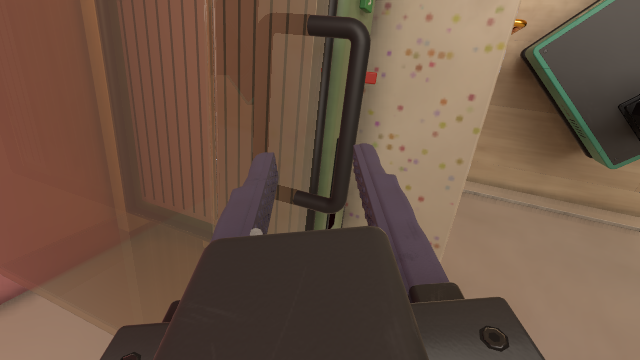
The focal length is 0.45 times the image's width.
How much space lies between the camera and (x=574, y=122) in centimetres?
91.7

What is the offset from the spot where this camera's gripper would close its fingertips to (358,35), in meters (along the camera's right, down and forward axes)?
(0.033, -0.102, 0.064)

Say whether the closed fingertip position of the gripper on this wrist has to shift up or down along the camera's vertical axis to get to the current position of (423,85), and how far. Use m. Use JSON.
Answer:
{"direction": "up", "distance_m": 0.118}

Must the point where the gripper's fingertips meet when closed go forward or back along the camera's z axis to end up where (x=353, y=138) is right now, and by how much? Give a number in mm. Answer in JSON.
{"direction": "forward", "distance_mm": 95}

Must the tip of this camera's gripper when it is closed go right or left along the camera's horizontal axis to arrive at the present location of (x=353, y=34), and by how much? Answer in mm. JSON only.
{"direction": "right", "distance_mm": 29}

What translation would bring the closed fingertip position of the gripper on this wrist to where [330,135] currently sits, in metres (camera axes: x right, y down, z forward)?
(0.015, -0.041, 0.177)

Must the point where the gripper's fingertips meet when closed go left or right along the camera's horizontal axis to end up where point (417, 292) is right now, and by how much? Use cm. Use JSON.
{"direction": "right", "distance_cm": 2.7}

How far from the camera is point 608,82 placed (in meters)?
0.830

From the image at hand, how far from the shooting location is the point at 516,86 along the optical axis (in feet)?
3.640

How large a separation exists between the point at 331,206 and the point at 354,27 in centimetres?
15.5

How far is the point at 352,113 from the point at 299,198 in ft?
0.330

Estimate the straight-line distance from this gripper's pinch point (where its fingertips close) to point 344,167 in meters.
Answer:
0.107

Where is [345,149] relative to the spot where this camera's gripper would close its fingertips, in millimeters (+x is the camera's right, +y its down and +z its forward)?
(25, -17, 98)

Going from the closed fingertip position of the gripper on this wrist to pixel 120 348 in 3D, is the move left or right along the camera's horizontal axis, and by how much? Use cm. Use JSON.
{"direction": "left", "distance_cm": 3.6}

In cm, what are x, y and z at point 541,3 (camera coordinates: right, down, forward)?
(74.8, -59.6, 101.2)

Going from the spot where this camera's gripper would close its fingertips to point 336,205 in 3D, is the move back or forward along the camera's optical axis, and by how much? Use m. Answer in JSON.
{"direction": "forward", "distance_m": 0.119}

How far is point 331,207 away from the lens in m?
0.290

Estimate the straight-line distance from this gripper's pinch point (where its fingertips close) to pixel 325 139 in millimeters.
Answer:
181

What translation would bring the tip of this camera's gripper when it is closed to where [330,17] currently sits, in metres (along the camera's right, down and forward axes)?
(0.011, -0.119, 0.071)
